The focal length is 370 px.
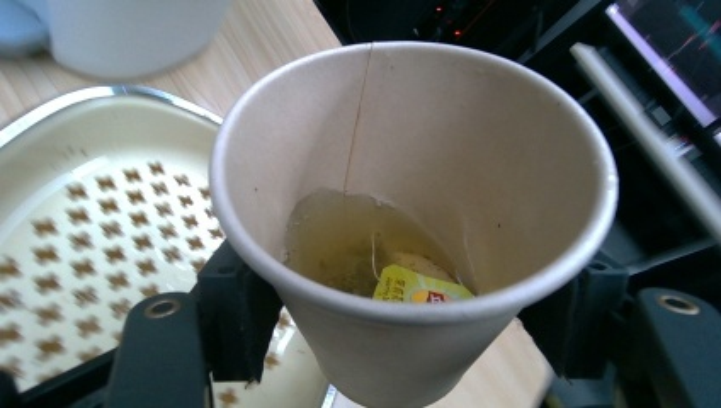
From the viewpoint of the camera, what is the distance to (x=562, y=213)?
0.248 feet

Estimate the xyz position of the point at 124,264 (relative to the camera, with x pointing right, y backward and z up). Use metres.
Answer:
(-0.094, -0.147, -0.024)

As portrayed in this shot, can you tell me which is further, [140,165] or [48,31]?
[48,31]

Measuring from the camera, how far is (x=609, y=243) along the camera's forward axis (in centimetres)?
172.0

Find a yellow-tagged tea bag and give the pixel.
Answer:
(417,288)

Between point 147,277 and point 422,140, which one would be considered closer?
point 422,140

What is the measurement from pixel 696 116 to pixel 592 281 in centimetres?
186.1

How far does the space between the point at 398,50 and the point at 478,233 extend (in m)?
0.06

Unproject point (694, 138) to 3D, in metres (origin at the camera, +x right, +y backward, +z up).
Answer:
(1.313, -1.440, 0.256)

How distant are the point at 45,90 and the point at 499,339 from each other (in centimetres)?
47.1

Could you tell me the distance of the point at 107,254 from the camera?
145mm

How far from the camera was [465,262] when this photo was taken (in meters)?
0.13

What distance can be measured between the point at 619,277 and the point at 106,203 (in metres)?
0.18

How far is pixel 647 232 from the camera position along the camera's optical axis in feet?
5.56

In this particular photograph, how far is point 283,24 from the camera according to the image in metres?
0.48

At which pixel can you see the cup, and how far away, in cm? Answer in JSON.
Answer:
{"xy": [408, 211], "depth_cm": 13.7}

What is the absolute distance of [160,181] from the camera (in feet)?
0.56

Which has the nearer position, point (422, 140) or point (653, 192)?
point (422, 140)

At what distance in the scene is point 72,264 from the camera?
136 mm
